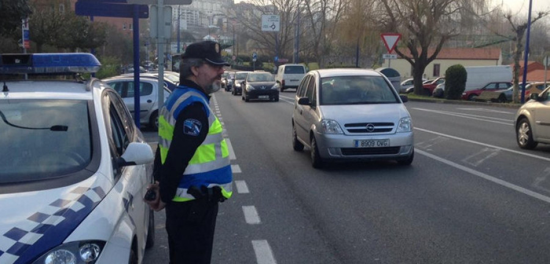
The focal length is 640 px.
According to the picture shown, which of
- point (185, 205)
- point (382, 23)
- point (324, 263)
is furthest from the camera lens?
point (382, 23)

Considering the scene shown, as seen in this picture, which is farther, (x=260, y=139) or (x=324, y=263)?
(x=260, y=139)

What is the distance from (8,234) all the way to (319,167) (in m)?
7.75

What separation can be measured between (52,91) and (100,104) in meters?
0.42

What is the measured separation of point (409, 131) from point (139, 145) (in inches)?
268

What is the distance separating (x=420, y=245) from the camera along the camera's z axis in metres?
6.04

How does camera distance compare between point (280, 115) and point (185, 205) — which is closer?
point (185, 205)

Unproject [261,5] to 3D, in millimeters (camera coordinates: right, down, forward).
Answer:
(-1599, -14746, 73938)

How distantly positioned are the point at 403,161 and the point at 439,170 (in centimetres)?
69

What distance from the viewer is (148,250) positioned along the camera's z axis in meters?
5.94

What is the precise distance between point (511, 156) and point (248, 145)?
539cm

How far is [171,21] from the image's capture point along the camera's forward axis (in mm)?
9969

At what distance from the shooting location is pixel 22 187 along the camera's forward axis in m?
3.67

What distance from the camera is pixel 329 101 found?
11141mm

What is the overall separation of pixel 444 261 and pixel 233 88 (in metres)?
36.8

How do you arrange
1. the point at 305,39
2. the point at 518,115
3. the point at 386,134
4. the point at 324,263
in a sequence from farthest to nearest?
the point at 305,39 > the point at 518,115 > the point at 386,134 > the point at 324,263

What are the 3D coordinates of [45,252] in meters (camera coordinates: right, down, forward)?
(-1.10, 0.58, 3.04)

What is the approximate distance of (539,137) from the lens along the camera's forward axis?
12461mm

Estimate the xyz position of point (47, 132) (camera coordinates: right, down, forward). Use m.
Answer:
(-1.56, 0.00, 4.38)

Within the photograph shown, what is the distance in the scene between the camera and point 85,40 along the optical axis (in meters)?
26.5

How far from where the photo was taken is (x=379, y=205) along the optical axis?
305 inches

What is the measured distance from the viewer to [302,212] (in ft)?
24.4

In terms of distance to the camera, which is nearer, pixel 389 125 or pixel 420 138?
pixel 389 125
